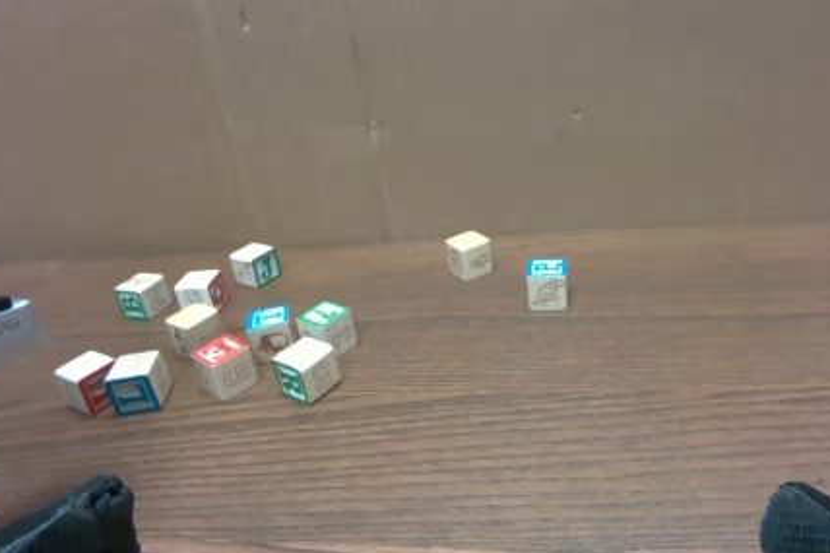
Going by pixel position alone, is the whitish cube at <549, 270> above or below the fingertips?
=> In the photo, the whitish cube at <549, 270> is above the fingertips.
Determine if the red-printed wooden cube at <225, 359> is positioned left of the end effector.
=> Yes.
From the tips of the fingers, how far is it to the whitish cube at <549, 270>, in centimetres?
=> It's 39.0cm.
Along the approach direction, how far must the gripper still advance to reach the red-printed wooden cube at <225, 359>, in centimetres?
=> Something like 29.2cm.
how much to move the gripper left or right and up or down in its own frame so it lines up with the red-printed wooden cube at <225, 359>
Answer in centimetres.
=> Go 16.3cm left and 15.5cm down.
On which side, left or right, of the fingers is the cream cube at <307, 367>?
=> For the cream cube at <307, 367>, it's left.
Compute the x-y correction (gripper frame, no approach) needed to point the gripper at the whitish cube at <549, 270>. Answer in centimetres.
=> The gripper should go 6.2cm right and 12.0cm down.
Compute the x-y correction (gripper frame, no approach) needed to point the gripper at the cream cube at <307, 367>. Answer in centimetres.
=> You'd move 10.3cm left and 14.9cm down.
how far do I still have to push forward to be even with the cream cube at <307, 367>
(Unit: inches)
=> Looks like 10.8in.
